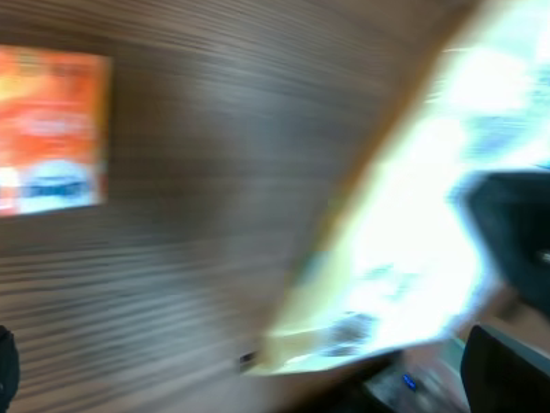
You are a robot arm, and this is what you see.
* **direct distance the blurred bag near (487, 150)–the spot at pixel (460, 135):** 1.7 cm.
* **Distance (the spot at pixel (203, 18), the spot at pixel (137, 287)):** 17.6 cm.
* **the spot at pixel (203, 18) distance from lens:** 25.9 cm.
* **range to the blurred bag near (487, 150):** 17.3 cm.
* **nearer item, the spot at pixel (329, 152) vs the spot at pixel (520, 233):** The spot at pixel (520, 233).
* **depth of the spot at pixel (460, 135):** 16.5 cm.
